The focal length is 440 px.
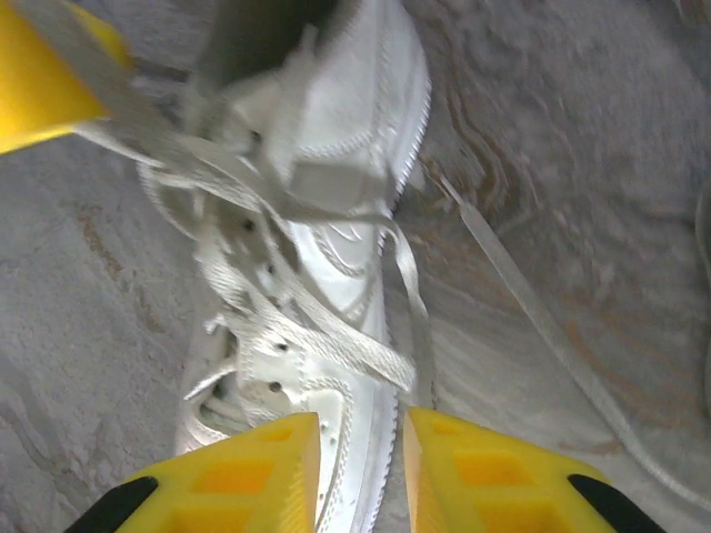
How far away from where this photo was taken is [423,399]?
0.640ft

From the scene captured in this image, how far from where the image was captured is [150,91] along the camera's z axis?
299mm

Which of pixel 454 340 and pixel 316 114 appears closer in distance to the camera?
pixel 316 114

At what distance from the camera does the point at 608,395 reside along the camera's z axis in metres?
0.173

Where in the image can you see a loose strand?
(522, 300)

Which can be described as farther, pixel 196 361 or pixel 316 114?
pixel 196 361

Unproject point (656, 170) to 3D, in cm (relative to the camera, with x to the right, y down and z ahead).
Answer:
(13.2, -4.3, 18.9)

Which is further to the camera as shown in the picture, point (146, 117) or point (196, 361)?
point (196, 361)

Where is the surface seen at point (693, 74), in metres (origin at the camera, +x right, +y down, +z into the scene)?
(0.152, -0.087, 0.194)

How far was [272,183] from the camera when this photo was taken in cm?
12.3

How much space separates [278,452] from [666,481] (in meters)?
0.163

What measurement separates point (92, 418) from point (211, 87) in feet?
0.664

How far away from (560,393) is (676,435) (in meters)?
0.042

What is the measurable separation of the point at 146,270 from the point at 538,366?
0.731ft

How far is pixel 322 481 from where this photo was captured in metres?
0.150

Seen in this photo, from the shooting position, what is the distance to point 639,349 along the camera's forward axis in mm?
174

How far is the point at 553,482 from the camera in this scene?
0.202ft

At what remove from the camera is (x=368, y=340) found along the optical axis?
0.492ft
